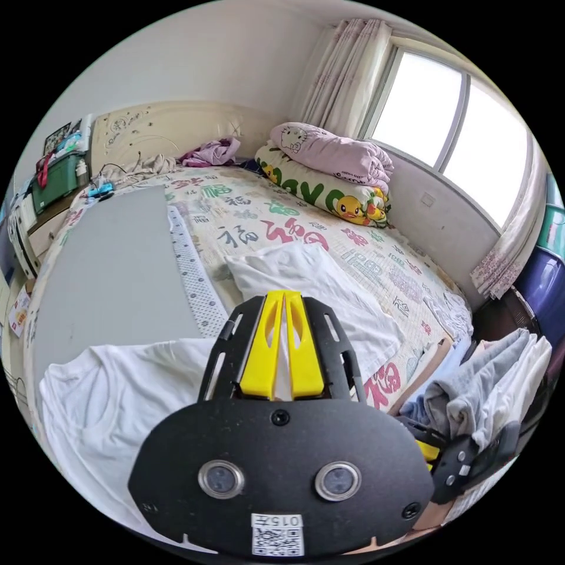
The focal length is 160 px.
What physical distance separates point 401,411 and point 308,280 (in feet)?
0.985

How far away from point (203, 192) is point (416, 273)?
111.3 centimetres

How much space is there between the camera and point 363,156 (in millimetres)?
598

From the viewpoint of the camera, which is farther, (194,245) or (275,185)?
(275,185)

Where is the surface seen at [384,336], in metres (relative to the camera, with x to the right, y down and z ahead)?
(0.214, 0.105, 0.312)

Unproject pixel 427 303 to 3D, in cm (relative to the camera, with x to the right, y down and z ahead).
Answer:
(56.1, 6.2, 50.9)

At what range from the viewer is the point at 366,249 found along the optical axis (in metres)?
0.637

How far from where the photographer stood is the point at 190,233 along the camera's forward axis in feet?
1.358

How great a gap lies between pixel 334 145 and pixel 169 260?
0.946 meters

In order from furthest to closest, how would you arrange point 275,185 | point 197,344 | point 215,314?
point 275,185 → point 215,314 → point 197,344

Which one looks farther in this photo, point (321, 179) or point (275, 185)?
point (275, 185)

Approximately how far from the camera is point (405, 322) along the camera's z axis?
38.9cm

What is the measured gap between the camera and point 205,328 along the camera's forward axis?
247mm

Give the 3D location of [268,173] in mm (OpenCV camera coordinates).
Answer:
(-123, -822, 1021)

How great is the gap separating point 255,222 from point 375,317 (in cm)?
47.4

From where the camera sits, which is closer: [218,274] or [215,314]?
[215,314]

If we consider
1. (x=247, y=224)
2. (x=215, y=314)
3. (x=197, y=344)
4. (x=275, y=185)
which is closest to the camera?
(x=197, y=344)

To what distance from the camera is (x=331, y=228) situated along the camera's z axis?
0.681 meters

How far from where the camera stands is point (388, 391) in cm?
24.0

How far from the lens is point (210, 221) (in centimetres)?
48.4

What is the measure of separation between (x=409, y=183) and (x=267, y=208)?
117.2cm

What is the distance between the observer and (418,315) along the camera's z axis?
434mm

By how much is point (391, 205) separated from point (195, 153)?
1.705 meters
